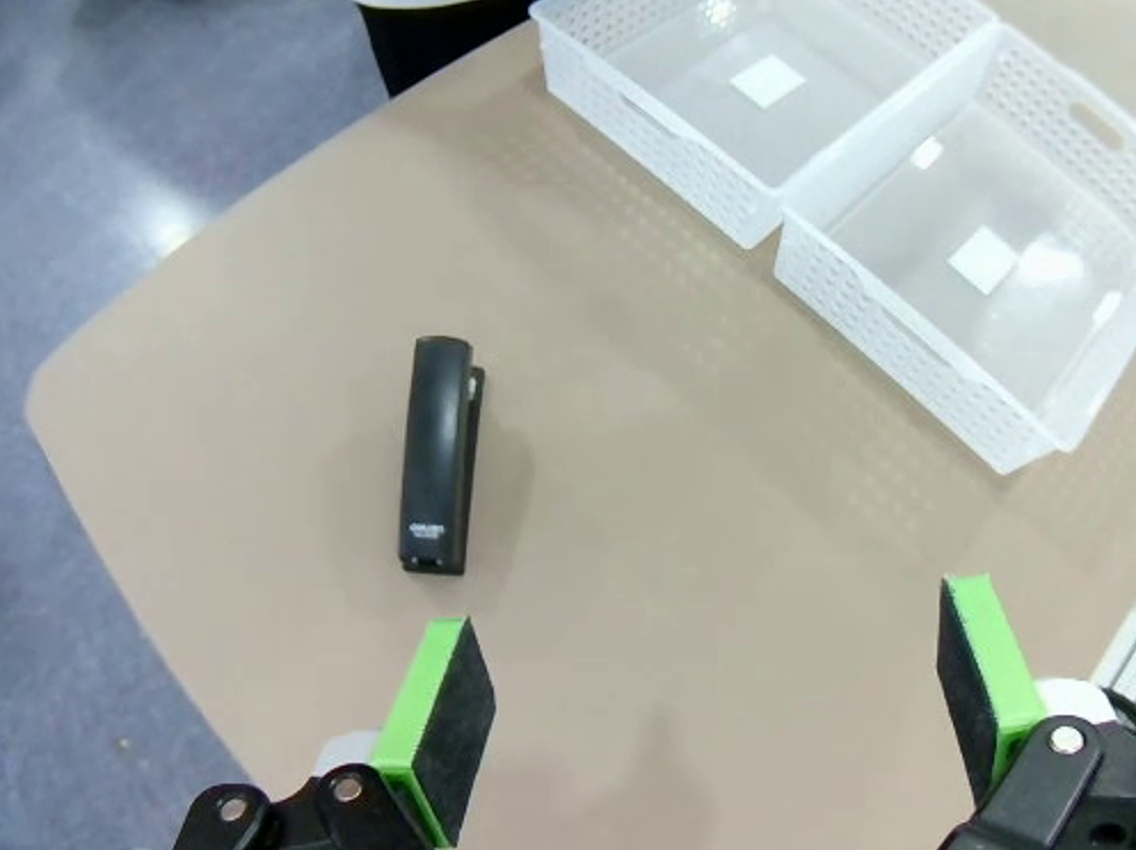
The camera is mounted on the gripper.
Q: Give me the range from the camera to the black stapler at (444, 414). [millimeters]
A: About 401 mm.
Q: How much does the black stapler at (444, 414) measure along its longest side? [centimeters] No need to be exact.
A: Maybe 12 cm.
